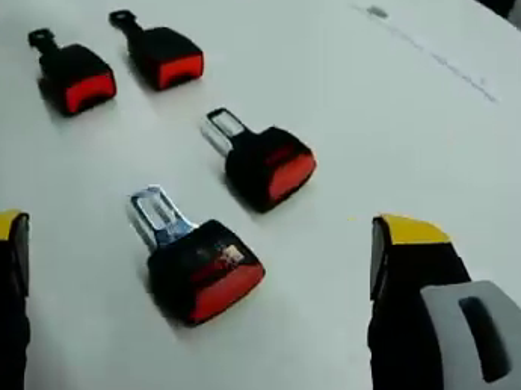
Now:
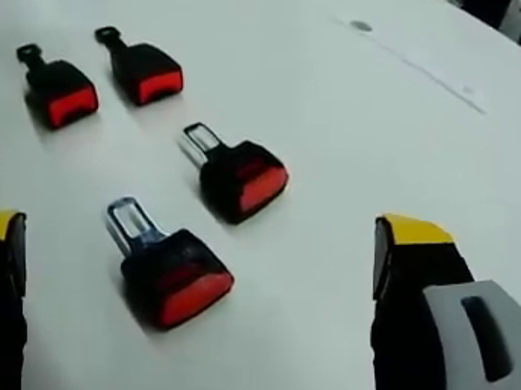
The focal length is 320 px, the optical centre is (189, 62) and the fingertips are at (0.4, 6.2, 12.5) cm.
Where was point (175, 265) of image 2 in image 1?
[204, 258]
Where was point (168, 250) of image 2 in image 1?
[196, 242]
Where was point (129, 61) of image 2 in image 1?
[146, 45]
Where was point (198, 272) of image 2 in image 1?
[229, 265]
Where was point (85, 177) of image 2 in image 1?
[104, 166]
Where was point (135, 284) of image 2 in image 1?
[161, 279]
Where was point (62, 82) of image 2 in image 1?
[78, 66]
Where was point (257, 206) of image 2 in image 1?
[285, 194]
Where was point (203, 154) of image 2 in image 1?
[227, 141]
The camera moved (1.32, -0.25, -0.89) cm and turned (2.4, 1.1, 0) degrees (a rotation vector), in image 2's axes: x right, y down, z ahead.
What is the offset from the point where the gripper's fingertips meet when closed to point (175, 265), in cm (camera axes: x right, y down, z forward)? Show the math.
Match in image 1: (204, 258)
Lens distortion: too large to triangulate
Depth by eye ≈ 14.3 cm
Right of the camera ≈ -0.7 cm
Down from the camera ≈ 10.6 cm
Offset = (right, down, depth) - fingertips = (-0.7, 10.6, 14.3) - (0.4, 6.2, 12.5) = (-1.1, 4.4, 1.8) cm
Would closing now pinch that exact spot? no
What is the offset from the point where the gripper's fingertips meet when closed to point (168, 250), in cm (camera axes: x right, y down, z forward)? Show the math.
Match in image 1: (196, 242)
Lens distortion: too large to triangulate
Depth by eye ≈ 15.2 cm
Right of the camera ≈ -1.1 cm
Down from the camera ≈ 10.2 cm
Offset = (right, down, depth) - fingertips = (-1.1, 10.2, 15.2) - (0.4, 6.2, 12.5) = (-1.5, 4.0, 2.7) cm
Would closing now pinch that exact spot? no
